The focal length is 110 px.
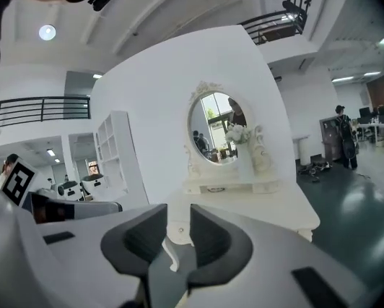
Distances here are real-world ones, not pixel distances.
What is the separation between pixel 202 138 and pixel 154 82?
827 millimetres

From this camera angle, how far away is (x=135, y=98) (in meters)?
1.20

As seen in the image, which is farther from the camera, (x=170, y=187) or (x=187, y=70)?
(x=170, y=187)

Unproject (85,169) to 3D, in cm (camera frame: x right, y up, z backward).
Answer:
(-417.5, -63.6, -312.3)

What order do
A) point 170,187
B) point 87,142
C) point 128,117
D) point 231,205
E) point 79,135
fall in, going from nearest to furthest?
point 231,205 → point 170,187 → point 128,117 → point 79,135 → point 87,142

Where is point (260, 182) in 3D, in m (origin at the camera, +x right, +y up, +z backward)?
(0.408, -0.168, -0.593)

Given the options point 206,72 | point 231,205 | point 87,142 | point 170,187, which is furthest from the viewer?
point 87,142

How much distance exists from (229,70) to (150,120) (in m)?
0.90

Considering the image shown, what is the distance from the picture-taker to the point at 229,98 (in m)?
0.70

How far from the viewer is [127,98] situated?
1305 mm

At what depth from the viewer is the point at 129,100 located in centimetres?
127.8

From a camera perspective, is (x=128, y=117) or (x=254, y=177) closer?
(x=254, y=177)

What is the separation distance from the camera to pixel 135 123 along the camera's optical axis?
126.3cm

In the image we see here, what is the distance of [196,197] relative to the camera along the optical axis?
2.616 feet

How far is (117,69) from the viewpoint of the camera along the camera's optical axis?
4.617 ft

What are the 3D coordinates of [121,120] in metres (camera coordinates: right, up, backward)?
(-0.949, 0.461, -1.262)

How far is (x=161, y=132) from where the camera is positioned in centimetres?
106.1

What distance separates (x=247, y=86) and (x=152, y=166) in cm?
119.0

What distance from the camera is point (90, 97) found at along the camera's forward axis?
8.085ft

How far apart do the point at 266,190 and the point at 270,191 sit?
0.03 m

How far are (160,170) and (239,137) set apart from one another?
902 mm

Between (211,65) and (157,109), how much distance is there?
0.65 m

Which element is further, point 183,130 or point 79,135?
point 79,135
